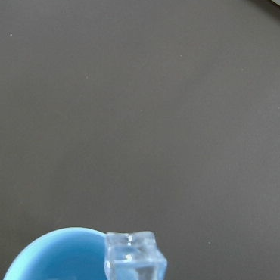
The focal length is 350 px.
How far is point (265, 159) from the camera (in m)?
0.292
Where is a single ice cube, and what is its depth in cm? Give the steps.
Pixel: (135, 264)
Edge pixels: (105, 264), (166, 264)
Apparent size = 166 − 105 = 61 px
Physical size ≈ 2.5 cm
Distance = focal length × physical size ÷ apparent size = 350 × 2.5 ÷ 61 = 14.3 cm
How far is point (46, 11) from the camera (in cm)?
33.9
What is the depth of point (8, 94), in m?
0.305
